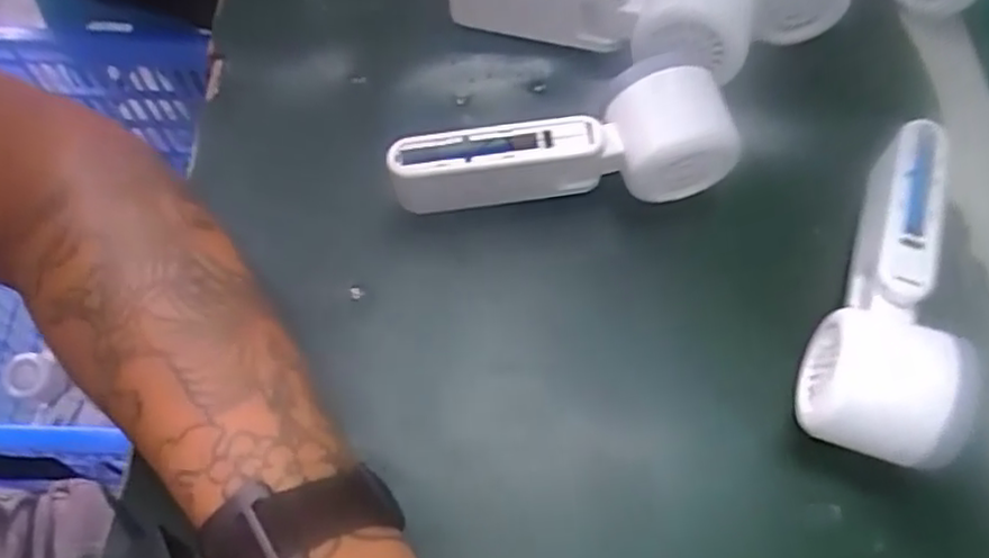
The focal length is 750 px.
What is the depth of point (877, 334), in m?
0.321
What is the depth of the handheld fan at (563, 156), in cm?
36.3
